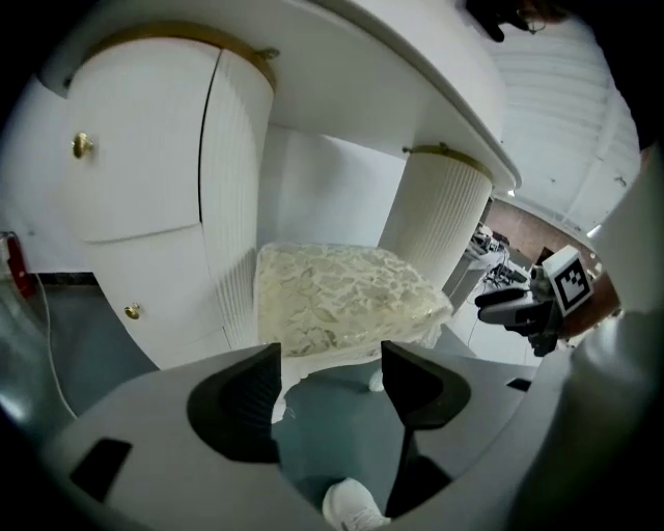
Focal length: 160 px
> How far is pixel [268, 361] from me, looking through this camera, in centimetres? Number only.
6.5
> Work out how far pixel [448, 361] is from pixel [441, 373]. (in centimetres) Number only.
1.2
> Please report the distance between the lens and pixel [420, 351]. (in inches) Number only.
2.7
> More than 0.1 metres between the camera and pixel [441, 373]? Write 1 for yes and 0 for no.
0
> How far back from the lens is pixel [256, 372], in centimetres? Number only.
5.6
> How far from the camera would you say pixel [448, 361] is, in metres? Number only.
0.055
